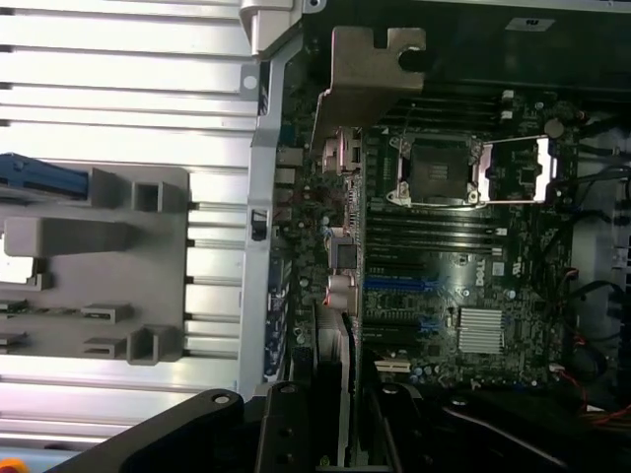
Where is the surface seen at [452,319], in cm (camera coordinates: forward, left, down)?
(39.4, -14.0, 8.0)

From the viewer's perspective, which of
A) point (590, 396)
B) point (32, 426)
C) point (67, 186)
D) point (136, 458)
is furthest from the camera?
point (32, 426)

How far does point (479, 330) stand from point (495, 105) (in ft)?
0.744

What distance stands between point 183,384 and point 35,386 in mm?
165

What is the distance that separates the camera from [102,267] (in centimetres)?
41.2

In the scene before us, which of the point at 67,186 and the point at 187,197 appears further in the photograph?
the point at 187,197

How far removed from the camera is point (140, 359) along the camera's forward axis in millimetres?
374

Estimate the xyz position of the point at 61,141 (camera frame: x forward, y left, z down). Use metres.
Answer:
(0.417, 0.275, -0.108)

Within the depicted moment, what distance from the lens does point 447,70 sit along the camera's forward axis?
0.369 metres

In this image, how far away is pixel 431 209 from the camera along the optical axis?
393 mm

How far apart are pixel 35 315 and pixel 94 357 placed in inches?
2.80

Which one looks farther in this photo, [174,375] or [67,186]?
[174,375]

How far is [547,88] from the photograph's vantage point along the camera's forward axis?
15.24 inches

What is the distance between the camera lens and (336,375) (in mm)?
125

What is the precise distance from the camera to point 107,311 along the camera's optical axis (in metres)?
0.387

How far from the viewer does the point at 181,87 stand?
1.355 feet

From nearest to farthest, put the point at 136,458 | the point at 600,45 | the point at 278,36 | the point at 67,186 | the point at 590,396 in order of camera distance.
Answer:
the point at 136,458
the point at 278,36
the point at 600,45
the point at 67,186
the point at 590,396

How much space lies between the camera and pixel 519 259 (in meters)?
0.393

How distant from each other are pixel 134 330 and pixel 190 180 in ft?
0.560

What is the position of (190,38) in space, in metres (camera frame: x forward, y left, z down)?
(0.412, 0.133, -0.216)

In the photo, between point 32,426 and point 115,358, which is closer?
point 115,358

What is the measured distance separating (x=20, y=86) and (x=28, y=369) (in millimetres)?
309

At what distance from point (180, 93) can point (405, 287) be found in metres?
0.313
